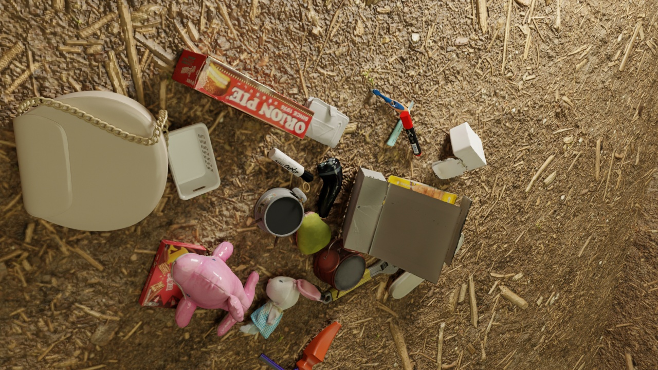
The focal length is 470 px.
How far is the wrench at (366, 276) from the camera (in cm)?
125.4
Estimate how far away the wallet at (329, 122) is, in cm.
101.8
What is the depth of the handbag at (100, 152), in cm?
72.4
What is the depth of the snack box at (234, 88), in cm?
84.7
